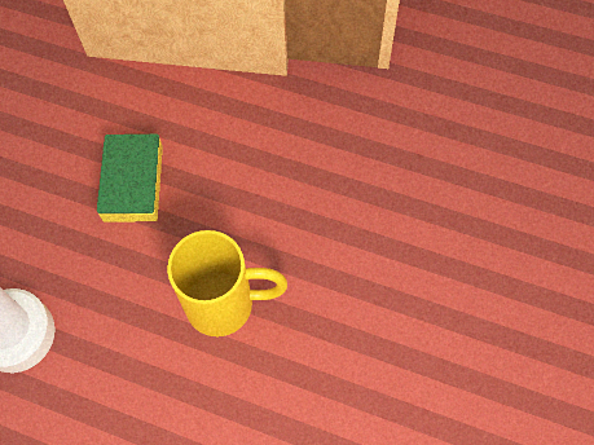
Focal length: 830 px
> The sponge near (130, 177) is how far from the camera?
33.8 inches.
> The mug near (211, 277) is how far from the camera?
33.2 inches.
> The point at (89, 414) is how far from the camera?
31.4 inches.
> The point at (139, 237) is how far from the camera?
34.0 inches.
